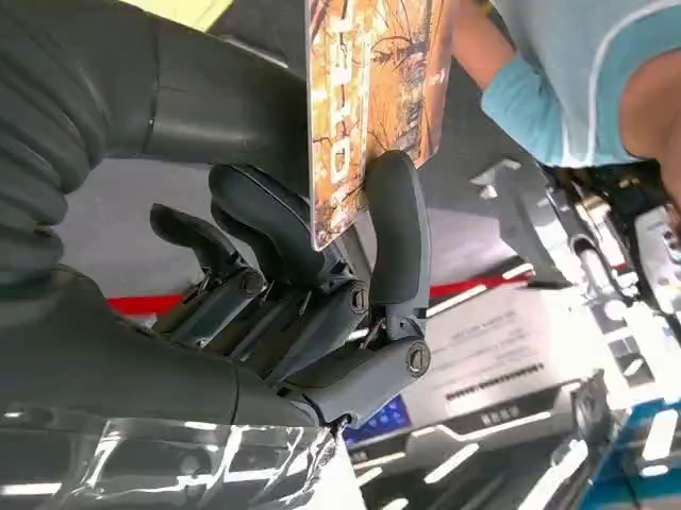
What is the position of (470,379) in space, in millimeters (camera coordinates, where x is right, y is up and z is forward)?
(2247, -2149, 7702)

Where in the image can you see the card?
(374,101)

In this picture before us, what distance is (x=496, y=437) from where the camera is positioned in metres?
7.363

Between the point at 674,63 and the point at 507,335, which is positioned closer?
the point at 674,63

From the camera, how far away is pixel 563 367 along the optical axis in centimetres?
683.6

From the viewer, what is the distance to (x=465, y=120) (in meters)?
2.535

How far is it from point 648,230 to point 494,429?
6.674m

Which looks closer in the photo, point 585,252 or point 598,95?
point 598,95

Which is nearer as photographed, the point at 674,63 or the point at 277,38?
the point at 674,63

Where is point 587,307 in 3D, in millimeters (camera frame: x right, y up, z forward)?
(3788, -808, 6692)

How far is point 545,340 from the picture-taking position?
7019mm

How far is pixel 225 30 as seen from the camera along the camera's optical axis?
59.01 inches

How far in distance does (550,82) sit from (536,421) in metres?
7.558

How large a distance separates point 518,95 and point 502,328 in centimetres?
735.7

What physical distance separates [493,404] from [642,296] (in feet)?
20.986

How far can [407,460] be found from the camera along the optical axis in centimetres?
835.1

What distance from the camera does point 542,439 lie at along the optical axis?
6.961 meters

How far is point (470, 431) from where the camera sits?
7657mm
